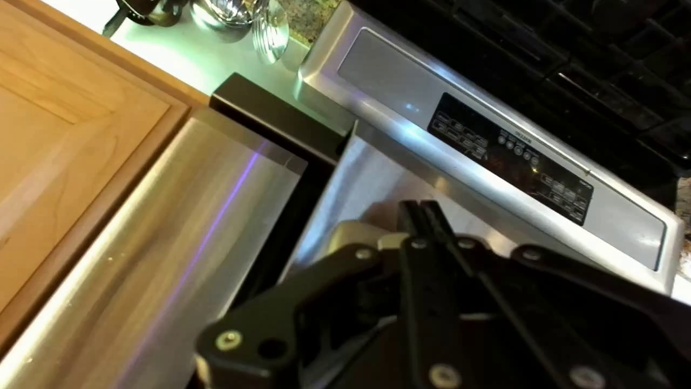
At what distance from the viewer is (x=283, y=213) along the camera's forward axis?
0.785ft

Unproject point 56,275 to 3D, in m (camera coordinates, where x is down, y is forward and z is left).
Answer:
(0.052, 0.255, 0.188)

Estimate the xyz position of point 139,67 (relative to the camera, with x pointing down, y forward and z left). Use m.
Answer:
(-0.108, 0.335, 0.176)

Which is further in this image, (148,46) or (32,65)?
(148,46)

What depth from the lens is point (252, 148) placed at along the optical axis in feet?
0.811

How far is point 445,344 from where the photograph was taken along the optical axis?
77mm

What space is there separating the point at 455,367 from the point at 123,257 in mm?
189

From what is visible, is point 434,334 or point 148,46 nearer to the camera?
point 434,334

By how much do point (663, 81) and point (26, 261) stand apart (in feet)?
2.888

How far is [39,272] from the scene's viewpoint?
253 millimetres

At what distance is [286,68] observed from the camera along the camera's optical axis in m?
0.756

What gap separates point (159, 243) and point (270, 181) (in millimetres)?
70

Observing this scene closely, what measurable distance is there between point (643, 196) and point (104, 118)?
0.854 meters

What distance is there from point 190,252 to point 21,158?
167mm

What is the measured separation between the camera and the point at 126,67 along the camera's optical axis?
0.329m

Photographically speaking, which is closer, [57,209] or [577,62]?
[57,209]

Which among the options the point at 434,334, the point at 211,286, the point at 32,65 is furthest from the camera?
the point at 32,65

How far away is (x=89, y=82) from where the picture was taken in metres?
0.308

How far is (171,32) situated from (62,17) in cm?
41.5

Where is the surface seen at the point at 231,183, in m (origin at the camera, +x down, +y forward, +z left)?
(-0.007, 0.233, 0.069)

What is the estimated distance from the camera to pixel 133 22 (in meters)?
0.691

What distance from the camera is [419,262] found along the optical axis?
11.0cm

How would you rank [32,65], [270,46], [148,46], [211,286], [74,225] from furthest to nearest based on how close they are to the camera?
[148,46] → [270,46] → [32,65] → [74,225] → [211,286]
